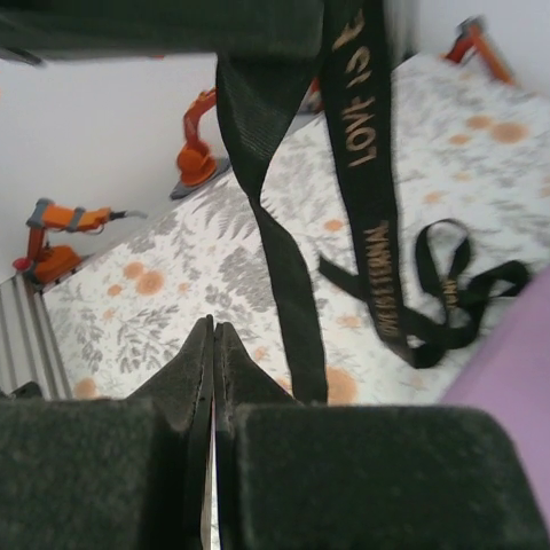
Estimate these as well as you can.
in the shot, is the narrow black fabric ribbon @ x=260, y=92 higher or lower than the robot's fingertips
higher
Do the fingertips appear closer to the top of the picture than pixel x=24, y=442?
yes
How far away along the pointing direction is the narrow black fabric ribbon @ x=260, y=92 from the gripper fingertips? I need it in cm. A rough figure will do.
3
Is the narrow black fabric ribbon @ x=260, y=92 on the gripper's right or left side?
right
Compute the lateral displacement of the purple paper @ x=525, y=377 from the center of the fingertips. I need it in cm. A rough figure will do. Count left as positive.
-25
